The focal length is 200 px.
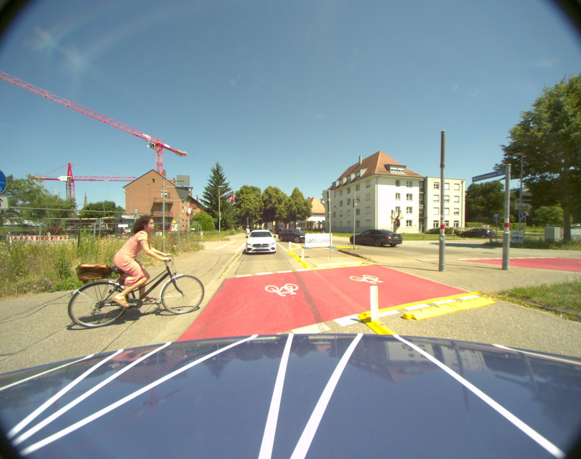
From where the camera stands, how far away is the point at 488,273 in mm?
7338

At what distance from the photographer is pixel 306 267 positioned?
8.32m

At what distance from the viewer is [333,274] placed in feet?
23.6

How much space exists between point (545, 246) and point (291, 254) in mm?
19076

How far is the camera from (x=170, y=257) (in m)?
9.32

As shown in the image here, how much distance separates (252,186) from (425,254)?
72.8 meters

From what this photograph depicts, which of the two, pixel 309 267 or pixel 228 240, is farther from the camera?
pixel 228 240

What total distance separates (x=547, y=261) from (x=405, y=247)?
20.6 feet

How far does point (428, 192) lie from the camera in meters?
43.0

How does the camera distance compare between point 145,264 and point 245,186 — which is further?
point 245,186

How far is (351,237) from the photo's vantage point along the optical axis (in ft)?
104

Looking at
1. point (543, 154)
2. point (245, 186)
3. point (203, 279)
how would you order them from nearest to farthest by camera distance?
point (203, 279)
point (543, 154)
point (245, 186)

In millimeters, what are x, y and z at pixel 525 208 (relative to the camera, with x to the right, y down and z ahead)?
(16856, -1683, 14719)

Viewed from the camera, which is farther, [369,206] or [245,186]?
[245,186]

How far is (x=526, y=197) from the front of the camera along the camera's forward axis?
55.1 ft

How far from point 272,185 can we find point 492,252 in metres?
69.2

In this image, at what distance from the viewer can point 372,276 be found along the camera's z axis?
6787mm

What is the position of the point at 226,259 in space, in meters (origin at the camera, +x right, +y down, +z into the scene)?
(-3.33, 1.40, 10.45)

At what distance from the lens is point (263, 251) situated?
11.6 meters

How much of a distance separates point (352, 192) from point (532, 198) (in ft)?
106

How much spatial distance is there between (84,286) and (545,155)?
87.4 feet

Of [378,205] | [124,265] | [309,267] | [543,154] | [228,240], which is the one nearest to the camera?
[124,265]

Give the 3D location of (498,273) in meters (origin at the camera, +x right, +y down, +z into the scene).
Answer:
(7.36, 1.47, 7.26)
